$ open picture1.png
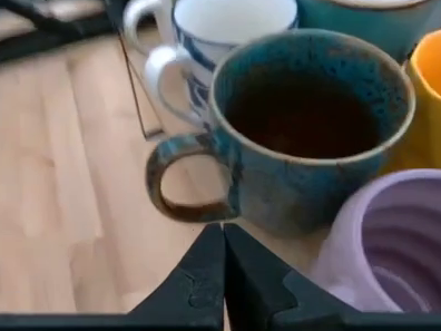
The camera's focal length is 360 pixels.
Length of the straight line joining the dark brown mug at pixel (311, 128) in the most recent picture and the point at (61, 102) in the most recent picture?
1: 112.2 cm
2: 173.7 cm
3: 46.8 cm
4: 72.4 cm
3
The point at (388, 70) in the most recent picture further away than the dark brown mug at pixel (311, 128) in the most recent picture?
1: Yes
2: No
2
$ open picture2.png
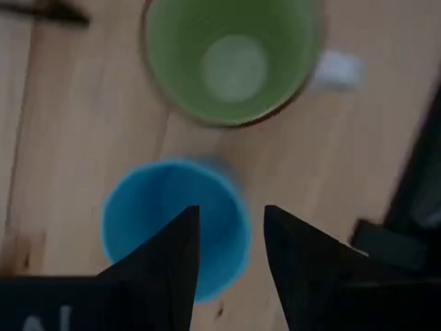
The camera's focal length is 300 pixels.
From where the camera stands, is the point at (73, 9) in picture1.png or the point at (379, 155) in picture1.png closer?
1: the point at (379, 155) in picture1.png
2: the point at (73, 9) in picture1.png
1
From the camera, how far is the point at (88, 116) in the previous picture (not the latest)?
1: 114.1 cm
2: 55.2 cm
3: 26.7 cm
2
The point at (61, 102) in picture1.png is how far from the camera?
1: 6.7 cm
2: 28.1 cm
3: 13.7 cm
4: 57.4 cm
4
